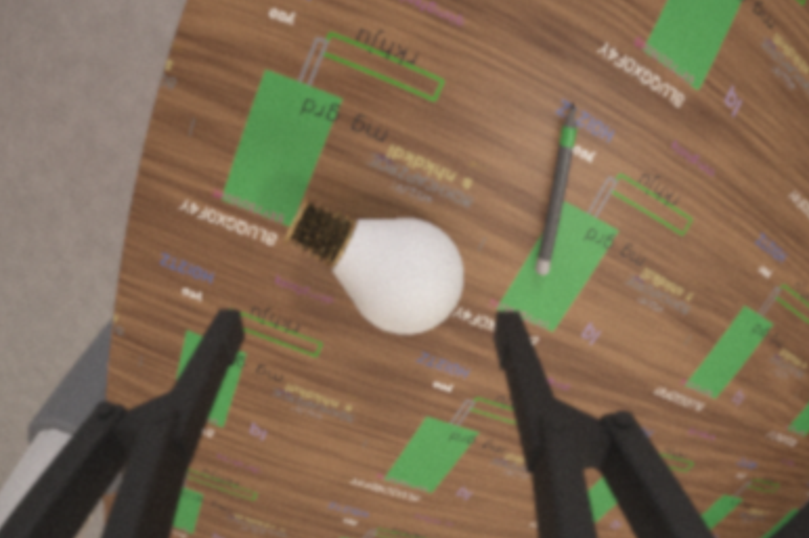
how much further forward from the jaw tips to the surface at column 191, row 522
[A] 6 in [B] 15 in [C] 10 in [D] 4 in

D

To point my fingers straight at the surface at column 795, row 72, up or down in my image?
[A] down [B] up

B

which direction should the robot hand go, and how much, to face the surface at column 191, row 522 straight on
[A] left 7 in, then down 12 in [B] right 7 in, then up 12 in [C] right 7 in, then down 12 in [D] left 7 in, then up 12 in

A

